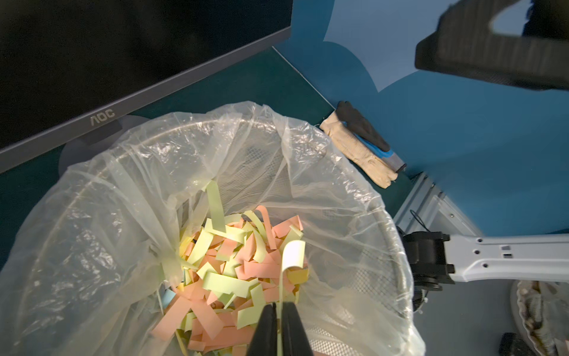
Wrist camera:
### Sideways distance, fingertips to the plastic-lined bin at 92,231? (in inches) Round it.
Left by 4 inches

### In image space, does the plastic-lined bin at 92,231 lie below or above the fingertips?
Above

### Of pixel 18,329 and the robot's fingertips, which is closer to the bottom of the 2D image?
Pixel 18,329

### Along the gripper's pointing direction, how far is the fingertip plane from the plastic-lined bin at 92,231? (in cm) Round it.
About 3 centimeters

